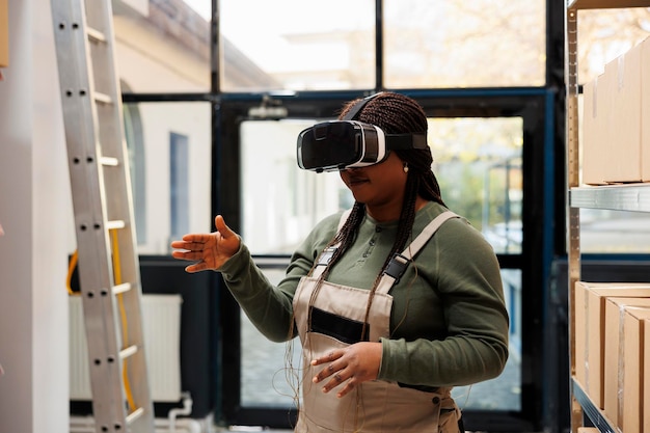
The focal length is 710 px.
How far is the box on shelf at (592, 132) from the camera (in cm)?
173.9
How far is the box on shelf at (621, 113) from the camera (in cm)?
145.1
